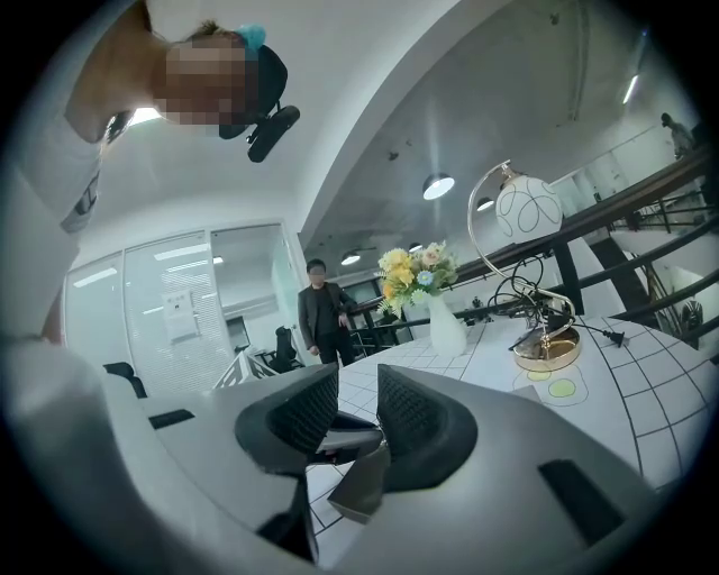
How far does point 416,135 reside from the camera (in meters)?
1.883

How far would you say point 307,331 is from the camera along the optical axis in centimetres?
146.4

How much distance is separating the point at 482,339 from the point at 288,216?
2315 millimetres

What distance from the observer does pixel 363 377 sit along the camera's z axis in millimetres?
518

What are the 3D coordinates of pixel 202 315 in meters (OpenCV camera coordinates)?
(-1.510, 0.304, 1.271)

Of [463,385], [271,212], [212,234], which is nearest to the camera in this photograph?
[463,385]

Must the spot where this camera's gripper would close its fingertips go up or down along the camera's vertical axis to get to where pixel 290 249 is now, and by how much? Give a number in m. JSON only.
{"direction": "up", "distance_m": 0.460}

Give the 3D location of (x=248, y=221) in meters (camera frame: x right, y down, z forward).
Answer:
(-1.319, -0.732, 1.739)

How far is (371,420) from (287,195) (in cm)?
253.7

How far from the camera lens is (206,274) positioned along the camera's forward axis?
1373 mm

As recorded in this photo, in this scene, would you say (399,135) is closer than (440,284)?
No

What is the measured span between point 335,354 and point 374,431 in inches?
60.00

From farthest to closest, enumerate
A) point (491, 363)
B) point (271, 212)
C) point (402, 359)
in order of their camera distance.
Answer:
1. point (271, 212)
2. point (402, 359)
3. point (491, 363)

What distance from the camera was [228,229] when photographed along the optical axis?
1.606 meters

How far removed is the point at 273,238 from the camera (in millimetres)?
2144

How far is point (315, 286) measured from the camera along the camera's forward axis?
1587mm

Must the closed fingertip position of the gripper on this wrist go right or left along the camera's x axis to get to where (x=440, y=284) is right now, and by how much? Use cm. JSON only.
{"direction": "right", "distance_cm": 22.1}

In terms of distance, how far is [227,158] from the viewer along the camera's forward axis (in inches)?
57.84

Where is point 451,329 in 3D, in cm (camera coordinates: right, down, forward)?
(24.8, 12.6, 42.2)

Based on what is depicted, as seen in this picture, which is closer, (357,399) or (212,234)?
(357,399)

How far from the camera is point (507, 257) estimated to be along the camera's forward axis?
0.532m

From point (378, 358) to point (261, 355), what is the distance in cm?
298.5

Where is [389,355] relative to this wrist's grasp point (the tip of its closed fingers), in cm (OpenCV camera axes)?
(12.2, 23.3, 53.0)

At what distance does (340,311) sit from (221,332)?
3.908ft

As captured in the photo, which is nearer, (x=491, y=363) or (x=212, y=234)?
(x=491, y=363)

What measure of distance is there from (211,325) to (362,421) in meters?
1.817

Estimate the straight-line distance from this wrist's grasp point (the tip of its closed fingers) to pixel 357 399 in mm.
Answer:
383
